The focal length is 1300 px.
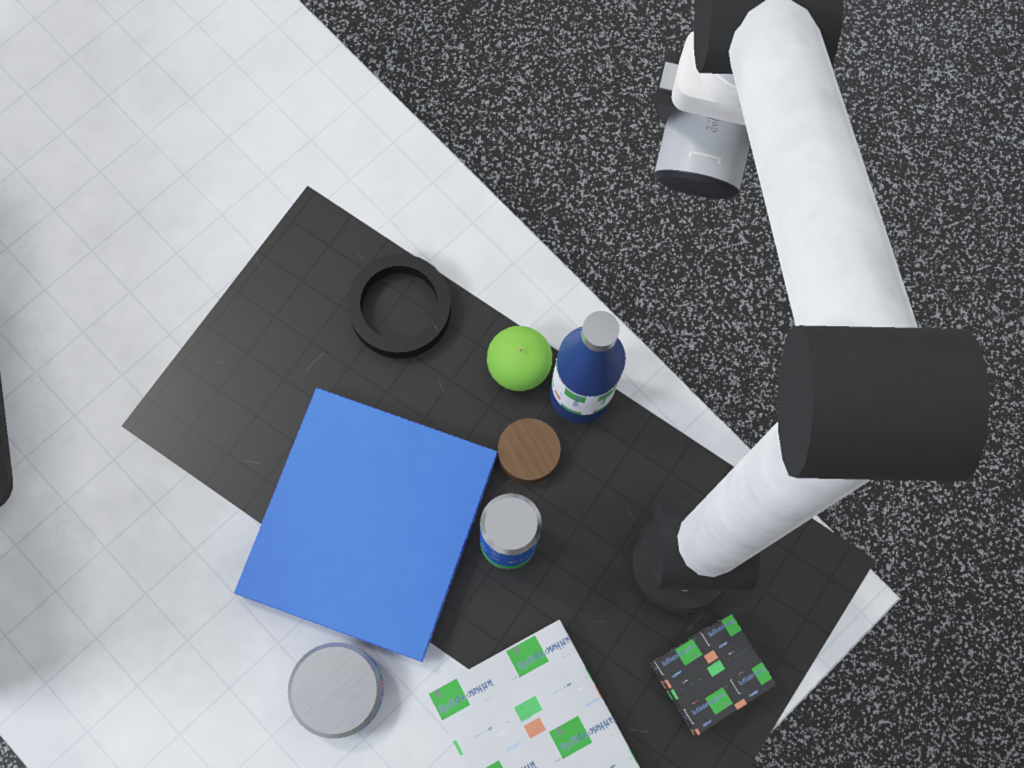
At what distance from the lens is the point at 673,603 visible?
120.1cm

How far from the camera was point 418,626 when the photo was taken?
47.21 inches

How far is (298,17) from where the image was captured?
4.506 feet

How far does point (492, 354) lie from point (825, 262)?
24.44 inches

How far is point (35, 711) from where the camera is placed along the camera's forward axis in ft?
3.941

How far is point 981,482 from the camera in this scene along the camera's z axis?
83.06 inches

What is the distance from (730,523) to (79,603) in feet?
2.187

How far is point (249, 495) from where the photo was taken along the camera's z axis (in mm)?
1252

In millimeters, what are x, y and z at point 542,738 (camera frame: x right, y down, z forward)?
(28, 322, 1183)

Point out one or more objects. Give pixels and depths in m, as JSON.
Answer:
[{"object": "can", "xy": [509, 530], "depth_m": 1.115}]

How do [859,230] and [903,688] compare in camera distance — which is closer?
[859,230]

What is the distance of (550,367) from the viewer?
125.3cm

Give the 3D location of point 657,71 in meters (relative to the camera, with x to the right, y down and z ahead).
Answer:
(0.253, -0.544, 2.270)

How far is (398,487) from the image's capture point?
122.9 cm

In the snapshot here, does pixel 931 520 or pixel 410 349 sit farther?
pixel 931 520

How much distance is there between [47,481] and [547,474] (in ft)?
1.576

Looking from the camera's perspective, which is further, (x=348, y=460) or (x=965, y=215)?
(x=965, y=215)

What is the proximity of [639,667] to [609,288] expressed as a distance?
104.4 centimetres
